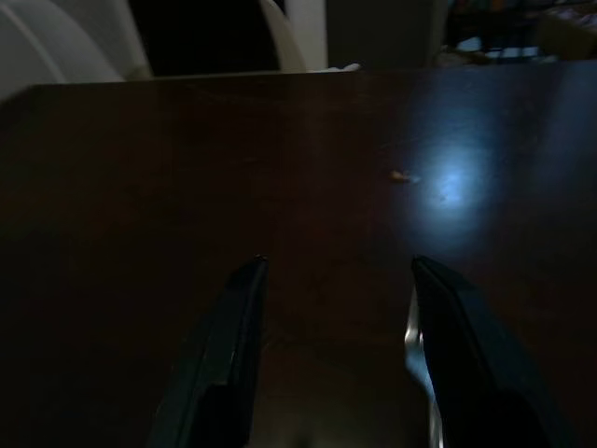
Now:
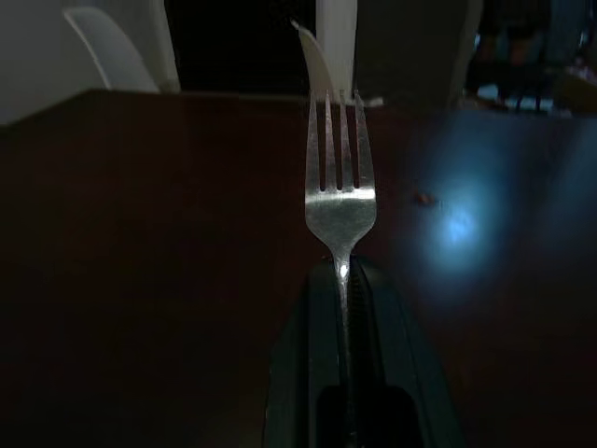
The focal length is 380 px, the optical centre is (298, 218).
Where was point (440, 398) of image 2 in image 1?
on the gripper
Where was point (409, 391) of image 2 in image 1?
on the gripper
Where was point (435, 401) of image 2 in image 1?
on the gripper
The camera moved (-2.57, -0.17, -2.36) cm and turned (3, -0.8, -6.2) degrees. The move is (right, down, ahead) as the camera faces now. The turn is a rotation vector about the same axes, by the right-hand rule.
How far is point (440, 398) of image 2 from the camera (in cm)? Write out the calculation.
In image 1: it moves with the camera, so can't triangulate
Depth: about 6.8 cm
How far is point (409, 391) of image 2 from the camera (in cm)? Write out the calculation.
In image 1: it moves with the camera, so can't triangulate
Depth: about 6.6 cm
